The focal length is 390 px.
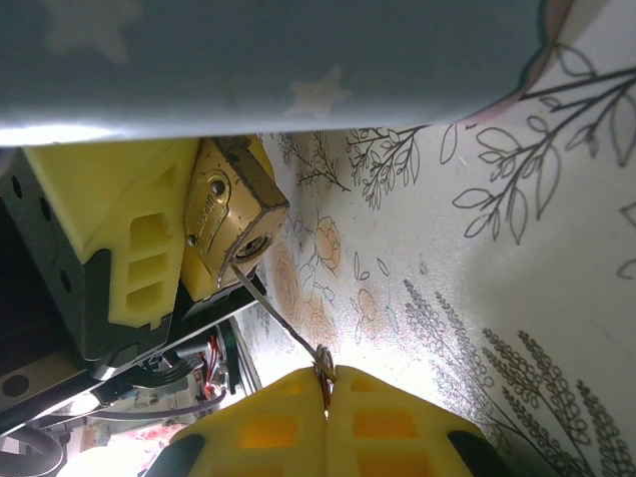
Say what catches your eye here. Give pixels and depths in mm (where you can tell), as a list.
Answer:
- thin key (271, 310)
- keyhole (252, 245): 90 mm

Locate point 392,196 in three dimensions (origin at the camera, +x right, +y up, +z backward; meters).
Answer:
(0.016, 0.009, -0.082)

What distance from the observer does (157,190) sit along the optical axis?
0.276ft

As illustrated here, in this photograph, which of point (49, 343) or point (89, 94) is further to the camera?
point (49, 343)

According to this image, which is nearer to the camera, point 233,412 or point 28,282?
point 233,412

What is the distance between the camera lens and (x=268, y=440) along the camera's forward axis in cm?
7.1

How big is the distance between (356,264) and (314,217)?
0.028 meters

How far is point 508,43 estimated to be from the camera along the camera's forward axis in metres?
0.044

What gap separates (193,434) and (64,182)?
5.8 cm

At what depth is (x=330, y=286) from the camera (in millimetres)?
122

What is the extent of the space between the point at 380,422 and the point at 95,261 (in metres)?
0.067

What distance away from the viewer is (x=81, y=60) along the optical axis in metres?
0.031

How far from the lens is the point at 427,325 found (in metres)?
0.077

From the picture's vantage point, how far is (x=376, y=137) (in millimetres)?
85

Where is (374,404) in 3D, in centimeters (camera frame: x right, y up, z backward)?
(1.0, -3.1, -7.2)

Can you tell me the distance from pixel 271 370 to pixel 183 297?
4.68 inches

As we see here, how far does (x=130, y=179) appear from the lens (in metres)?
0.080

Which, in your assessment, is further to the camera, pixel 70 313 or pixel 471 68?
pixel 70 313
